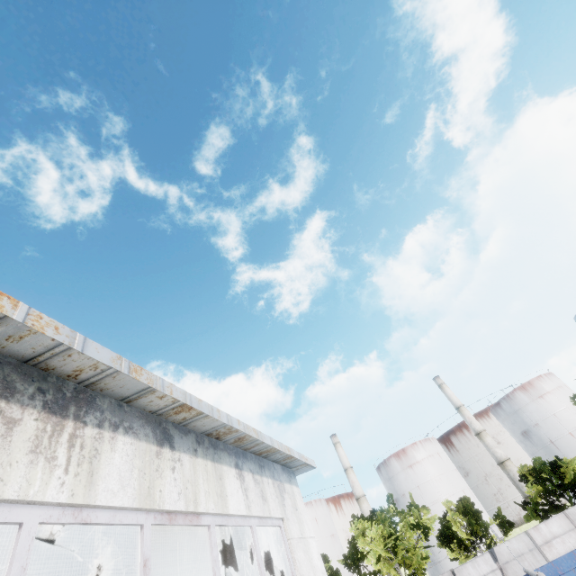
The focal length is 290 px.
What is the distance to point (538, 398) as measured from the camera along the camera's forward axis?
4888cm

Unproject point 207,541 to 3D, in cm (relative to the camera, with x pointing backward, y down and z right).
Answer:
(-340, 299, -95)

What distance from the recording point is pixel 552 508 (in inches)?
921

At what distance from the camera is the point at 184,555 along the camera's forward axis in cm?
649

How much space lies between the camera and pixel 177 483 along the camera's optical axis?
328 centimetres

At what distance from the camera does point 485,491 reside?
73812mm

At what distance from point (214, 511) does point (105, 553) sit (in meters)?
6.36

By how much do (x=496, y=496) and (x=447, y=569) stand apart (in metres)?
43.2

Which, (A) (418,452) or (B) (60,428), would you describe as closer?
(B) (60,428)

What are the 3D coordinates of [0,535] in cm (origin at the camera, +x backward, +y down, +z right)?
(-514, 442, -513)

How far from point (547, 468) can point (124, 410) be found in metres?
37.3

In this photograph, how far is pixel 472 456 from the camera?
77812 mm

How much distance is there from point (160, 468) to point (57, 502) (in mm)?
1167

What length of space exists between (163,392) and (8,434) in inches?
52.1

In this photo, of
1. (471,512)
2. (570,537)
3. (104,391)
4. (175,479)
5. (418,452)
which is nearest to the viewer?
(104,391)

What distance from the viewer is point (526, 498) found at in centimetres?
4306

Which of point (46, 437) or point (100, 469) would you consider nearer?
point (46, 437)

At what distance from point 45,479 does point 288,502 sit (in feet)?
16.0

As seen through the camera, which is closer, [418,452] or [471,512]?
[471,512]

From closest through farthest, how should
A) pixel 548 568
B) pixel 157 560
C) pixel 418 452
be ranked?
1. pixel 157 560
2. pixel 548 568
3. pixel 418 452

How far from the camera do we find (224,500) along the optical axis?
3.89m

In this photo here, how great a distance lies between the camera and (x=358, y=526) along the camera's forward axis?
87.7 ft

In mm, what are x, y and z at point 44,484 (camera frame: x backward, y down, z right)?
(-2092, 1428, -1768)
